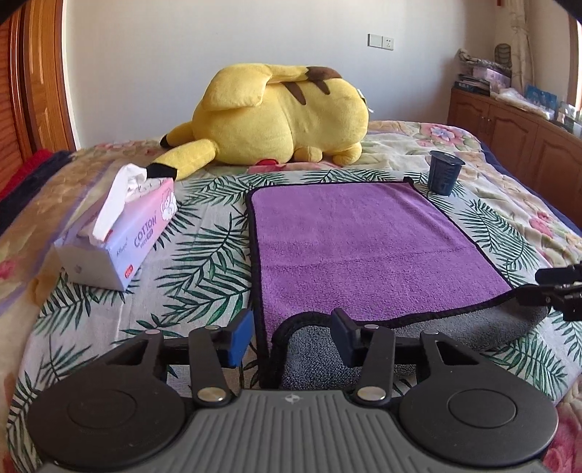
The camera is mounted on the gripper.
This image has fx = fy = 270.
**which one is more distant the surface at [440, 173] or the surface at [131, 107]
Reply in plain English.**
Measured from the camera, the farther of the surface at [440, 173] and the surface at [131, 107] is the surface at [131, 107].

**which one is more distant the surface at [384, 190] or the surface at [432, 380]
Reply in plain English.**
Measured from the camera, the farther of the surface at [384, 190] and the surface at [432, 380] is the surface at [384, 190].

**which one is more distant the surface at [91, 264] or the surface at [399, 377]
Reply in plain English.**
Measured from the camera, the farther of the surface at [91, 264] and the surface at [399, 377] is the surface at [91, 264].

